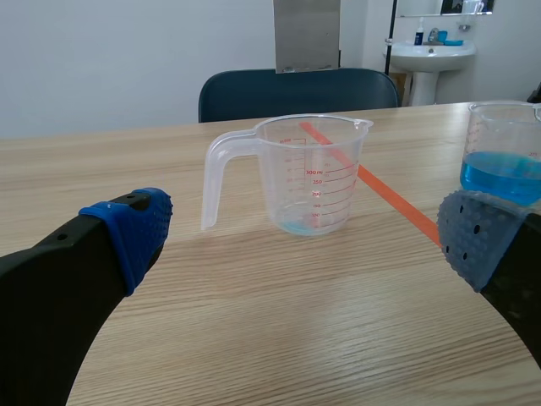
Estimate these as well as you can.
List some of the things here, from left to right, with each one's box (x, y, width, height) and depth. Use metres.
- dark blue chair: [199, 69, 201, 54], 0.716 m
- clear plastic measuring cup: [201, 115, 172, 120], 0.242 m
- orange tape strip: [299, 123, 142, 125], 0.319 m
- white pedestal sink: [391, 41, 86, 65], 1.761 m
- soap bottle: [414, 17, 10, 29], 1.770 m
- silver faucet: [425, 28, 18, 17], 1.794 m
- clear plastic measuring cup: [461, 102, 80, 104], 0.306 m

